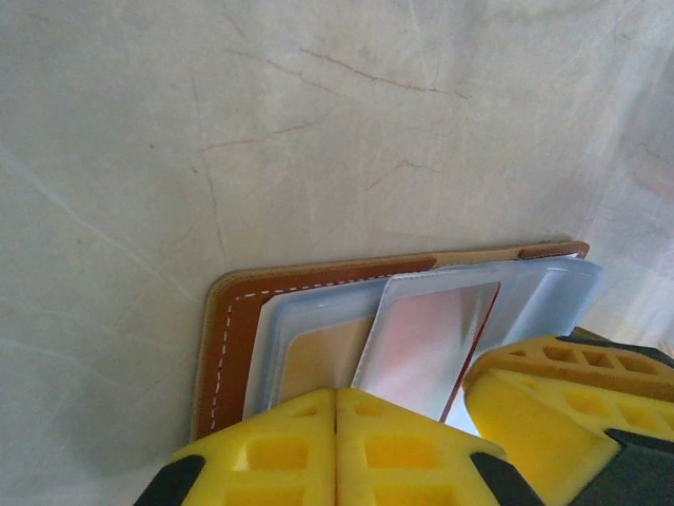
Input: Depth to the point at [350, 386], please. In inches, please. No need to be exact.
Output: 4 in from the camera.
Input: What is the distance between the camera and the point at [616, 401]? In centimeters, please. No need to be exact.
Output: 11 cm from the camera.
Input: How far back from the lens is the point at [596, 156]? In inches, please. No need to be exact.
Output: 6 in.
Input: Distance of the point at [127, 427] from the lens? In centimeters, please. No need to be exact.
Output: I'd estimate 7 cm.
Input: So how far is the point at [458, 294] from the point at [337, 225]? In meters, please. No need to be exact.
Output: The distance is about 0.06 m.
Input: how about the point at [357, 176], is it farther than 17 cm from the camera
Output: No
